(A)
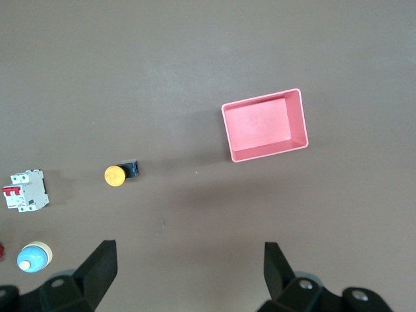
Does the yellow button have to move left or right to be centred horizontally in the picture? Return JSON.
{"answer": "right"}
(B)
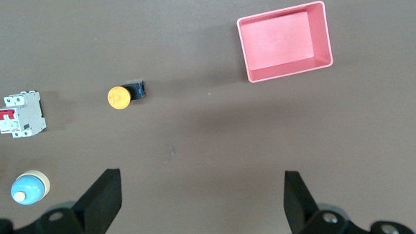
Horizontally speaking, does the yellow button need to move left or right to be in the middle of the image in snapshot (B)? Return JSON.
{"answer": "right"}
